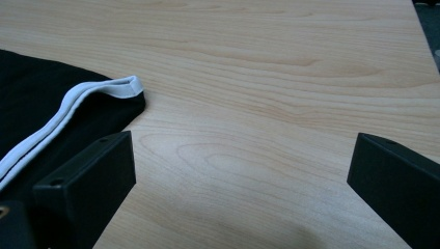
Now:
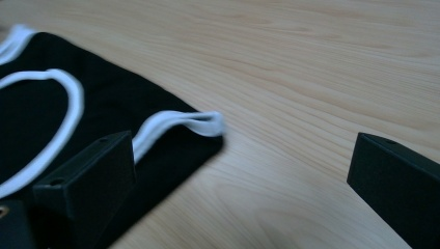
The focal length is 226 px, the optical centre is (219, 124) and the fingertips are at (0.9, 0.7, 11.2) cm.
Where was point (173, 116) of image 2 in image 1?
[89, 85]
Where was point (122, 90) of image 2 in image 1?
[39, 76]
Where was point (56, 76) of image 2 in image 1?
out of view
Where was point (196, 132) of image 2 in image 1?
[115, 96]
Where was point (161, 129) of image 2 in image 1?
[79, 98]
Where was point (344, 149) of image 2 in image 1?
[252, 90]
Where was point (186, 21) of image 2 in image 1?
[105, 12]
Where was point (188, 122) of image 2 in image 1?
[104, 88]
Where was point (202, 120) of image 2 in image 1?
[119, 84]
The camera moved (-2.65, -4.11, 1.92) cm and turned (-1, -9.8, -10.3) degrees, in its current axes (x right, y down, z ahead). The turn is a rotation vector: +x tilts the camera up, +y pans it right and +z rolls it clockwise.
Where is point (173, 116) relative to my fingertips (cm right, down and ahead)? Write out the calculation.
Same point in image 1: (89, 85)
Lens distortion: small
Without the rotation = (89, 85) rotated by (1, 9.8, 10.3) degrees = (144, 66)
Parallax in y = 66 - 116 = -50 px
Pixels from centre = 66 - 124 = -58 px
Depth = (focal length × move down - pixels from centre × move ahead) / parallax = (226 × (-4.11) - (-58) × 1.92) / (-50) = (-928.86 - (-111.36)) / (-50) = -817.5 / (-50) = 16.4 cm
Right of the camera = (x - centre x) × depth / focal length = (173 - 219) × 16.4 / 226 = -3.3 cm
Down from the camera = (y - centre y) × depth / focal length = (116 - 124) × 16.4 / 226 = -0.6 cm
Offset = (right, down, depth) - fingertips = (-3.3, -0.6, 16.4) - (0.9, 0.7, 11.2) = (-4.2, -1.3, 5.2) cm
Between the fingers? no
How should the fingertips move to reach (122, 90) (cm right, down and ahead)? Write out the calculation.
Same point in image 1: (39, 76)
Lens distortion: small
Without the rotation = (39, 76) rotated by (1, 9.8, 10.3) degrees = (104, 52)
Parallax in y = 52 - 90 = -38 px
Pixels from centre = 52 - 124 = -72 px
Depth = (focal length × move down - pixels from centre × move ahead) / parallax = (226 × (-4.11) - (-72) × 1.92) / (-38) = (-928.86 - (-138.24)) / (-38) = -790.62 / (-38) = 20.8 cm
Right of the camera = (x - centre x) × depth / focal length = (122 - 219) × 20.8 / 226 = -8.9 cm
Down from the camera = (y - centre y) × depth / focal length = (90 - 124) × 20.8 / 226 = -3.1 cm
Offset = (right, down, depth) - fingertips = (-8.9, -3.1, 20.8) - (0.9, 0.7, 11.2) = (-9.8, -3.8, 9.6) cm
Between the fingers? no
